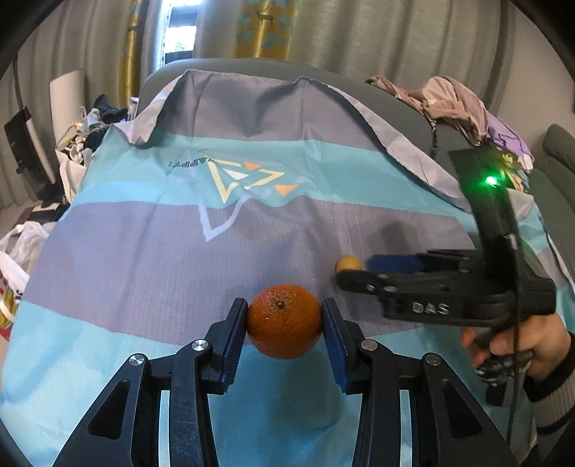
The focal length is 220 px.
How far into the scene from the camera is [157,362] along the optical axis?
6.7 centimetres

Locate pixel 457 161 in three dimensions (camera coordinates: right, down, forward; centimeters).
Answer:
(9.7, -4.8, 9.1)

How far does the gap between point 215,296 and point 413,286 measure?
151 mm

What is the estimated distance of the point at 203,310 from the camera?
0.550 ft

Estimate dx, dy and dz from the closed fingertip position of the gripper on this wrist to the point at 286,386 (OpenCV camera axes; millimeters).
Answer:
(0, 62, 1)

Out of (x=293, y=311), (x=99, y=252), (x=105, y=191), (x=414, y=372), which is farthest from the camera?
(x=105, y=191)

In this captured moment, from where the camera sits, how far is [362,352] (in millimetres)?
74

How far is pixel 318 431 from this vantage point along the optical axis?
110 mm

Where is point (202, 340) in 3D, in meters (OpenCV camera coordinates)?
(-0.034, 0.038, 0.079)

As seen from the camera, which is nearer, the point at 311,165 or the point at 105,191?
the point at 105,191

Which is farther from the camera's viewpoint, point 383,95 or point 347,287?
point 383,95

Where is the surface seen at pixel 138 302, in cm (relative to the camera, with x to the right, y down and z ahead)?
(-12.8, 4.8, 15.6)

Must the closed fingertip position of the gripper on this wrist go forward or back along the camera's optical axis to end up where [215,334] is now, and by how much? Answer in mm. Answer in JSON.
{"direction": "back", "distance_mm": 44}

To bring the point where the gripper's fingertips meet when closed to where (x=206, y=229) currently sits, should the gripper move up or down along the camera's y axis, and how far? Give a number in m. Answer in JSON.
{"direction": "up", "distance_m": 0.053}

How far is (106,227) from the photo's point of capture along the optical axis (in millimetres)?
201

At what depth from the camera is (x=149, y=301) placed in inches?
6.30

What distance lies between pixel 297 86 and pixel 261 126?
117 mm

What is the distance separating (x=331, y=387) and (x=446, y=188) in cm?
52.8

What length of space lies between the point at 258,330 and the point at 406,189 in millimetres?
435

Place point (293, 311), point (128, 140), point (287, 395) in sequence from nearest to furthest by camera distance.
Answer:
point (293, 311), point (287, 395), point (128, 140)

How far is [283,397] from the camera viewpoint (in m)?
0.126

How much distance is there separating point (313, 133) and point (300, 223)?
29.9cm

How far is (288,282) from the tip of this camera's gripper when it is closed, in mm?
51

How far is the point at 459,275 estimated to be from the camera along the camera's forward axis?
3.97 inches

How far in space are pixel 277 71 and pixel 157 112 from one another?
0.255m

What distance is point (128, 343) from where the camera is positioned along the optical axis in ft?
0.423
